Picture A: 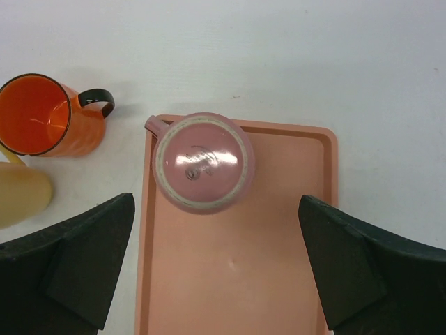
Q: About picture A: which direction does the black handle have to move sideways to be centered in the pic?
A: right
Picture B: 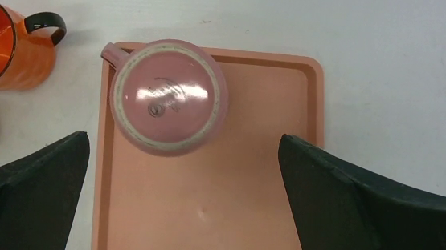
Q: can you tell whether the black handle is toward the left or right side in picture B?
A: left
